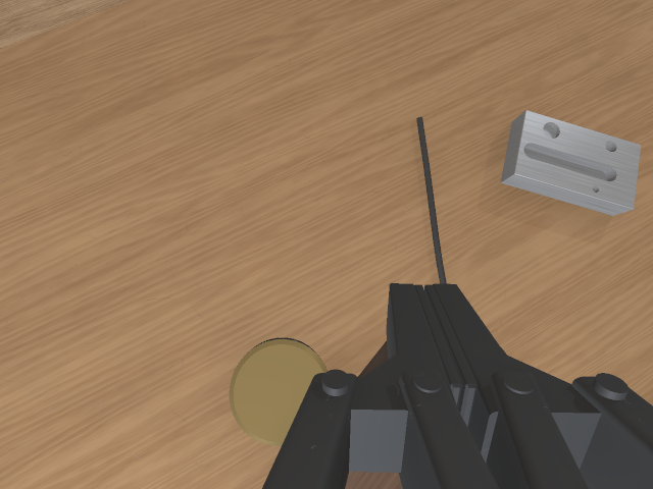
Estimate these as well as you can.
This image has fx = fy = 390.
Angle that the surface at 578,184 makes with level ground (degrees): 0 deg
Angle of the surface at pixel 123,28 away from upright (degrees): 90 deg
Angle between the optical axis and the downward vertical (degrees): 12 deg
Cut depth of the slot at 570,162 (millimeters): 13 millimetres
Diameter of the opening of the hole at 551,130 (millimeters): 18 millimetres
